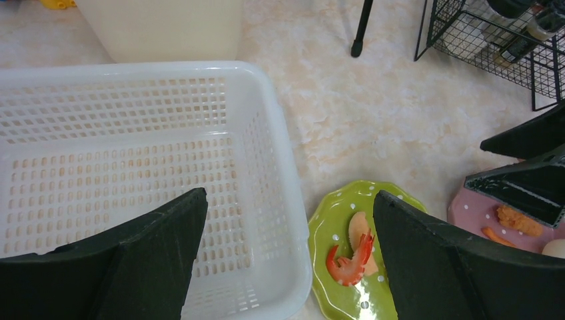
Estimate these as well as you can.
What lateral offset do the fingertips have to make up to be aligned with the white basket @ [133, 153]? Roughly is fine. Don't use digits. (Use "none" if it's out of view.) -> Twenty centimetres to the left.
